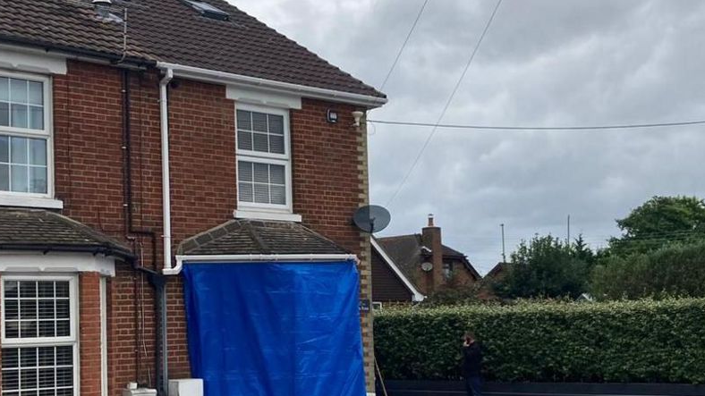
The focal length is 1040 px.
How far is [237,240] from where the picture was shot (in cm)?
1565

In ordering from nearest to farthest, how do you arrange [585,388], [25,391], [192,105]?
[25,391] → [192,105] → [585,388]

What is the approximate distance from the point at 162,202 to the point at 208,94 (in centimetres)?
194

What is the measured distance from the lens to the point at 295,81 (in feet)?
56.4

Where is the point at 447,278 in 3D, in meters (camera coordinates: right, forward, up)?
(5.47, 59.47, -4.63)

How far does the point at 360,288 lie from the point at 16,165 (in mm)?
5884

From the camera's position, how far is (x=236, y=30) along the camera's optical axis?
60.7 ft

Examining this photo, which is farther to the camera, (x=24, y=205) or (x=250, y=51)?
(x=250, y=51)

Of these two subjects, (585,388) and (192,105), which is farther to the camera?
(585,388)

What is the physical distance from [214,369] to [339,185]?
4072 mm

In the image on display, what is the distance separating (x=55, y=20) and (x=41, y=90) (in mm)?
1181

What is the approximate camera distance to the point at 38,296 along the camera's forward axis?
13.5 m

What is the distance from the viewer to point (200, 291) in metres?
15.3

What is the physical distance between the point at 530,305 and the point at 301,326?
6825 mm

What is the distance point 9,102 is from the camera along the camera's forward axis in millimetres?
14360

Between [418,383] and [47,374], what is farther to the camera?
[418,383]

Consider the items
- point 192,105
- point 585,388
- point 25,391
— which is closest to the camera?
point 25,391

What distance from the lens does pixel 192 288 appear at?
50.1 feet

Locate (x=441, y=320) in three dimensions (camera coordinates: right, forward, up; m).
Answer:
(1.93, 22.40, -2.66)

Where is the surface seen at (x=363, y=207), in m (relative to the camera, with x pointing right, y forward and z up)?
(0.19, 17.55, -0.17)

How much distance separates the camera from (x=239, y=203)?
16452 millimetres

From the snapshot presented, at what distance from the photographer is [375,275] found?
5418 centimetres

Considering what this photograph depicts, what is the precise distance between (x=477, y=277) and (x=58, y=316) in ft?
168
